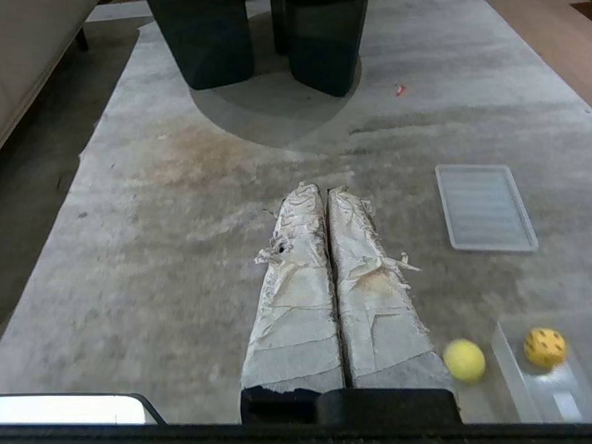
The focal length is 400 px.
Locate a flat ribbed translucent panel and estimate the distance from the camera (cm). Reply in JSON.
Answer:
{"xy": [485, 206], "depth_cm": 95.3}

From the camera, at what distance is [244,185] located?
41.65 inches

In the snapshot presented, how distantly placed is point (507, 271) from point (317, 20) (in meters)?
0.84

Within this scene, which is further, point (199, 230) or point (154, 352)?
point (199, 230)

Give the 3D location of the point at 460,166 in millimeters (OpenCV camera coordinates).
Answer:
(434, -147, 1051)

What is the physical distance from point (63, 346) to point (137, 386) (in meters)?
0.19

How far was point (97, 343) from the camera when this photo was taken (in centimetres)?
78.9

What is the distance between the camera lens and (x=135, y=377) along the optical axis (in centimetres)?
74.0

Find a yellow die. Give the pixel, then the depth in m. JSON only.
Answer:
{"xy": [544, 346], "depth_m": 0.674}

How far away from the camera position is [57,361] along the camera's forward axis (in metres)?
0.77

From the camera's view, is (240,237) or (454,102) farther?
(454,102)

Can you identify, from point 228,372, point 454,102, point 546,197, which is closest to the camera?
point 228,372

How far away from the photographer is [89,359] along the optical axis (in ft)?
2.52

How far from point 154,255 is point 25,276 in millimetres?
305

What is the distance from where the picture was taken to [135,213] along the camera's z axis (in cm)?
101.9

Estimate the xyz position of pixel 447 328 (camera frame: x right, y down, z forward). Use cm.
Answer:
(28.9, 20.5, 76.1)

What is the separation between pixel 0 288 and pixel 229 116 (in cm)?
77.8

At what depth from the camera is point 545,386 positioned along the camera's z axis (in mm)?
682

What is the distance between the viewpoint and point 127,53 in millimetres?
1621
